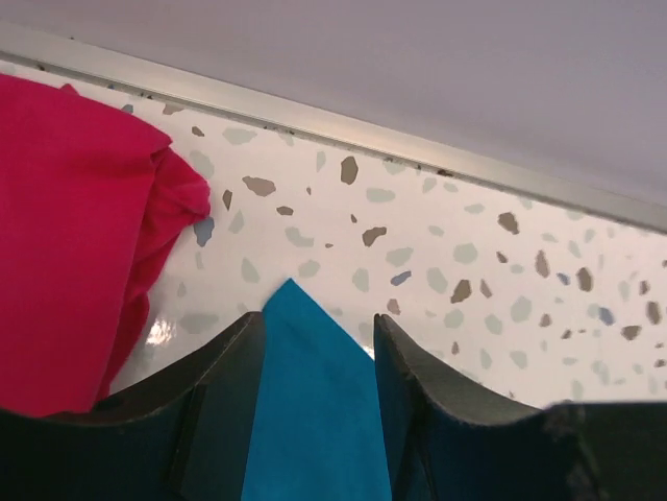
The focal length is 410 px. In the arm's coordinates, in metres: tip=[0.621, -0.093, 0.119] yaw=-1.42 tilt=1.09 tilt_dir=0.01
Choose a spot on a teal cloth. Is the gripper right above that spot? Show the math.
Teal cloth: pixel (318, 443)
Where the gripper would land: (282, 331)
Error right in the image ≈ 0.023 m
Error up in the image ≈ -0.063 m
Image right, in the arm's axes = (cos(yaw), sin(yaw)) = (cos(-1.42), sin(-1.42)) = (0.150, -0.989)
Image up, in the arm's axes = (-sin(yaw), cos(yaw)) = (0.989, 0.150)
Move = error right * image right + error up * image up = 0.023 * (0.150, -0.989) + (-0.063) * (0.989, 0.150) = (-0.059, -0.032) m
Goal = tip + move = (0.621, -0.093) + (-0.059, -0.032) = (0.562, -0.125) m
Length of the move = sqrt((-0.059)^2 + (-0.032)^2) = 0.067 m
Lined up (within 0.02 m)? 0.067 >= 0.02, so no
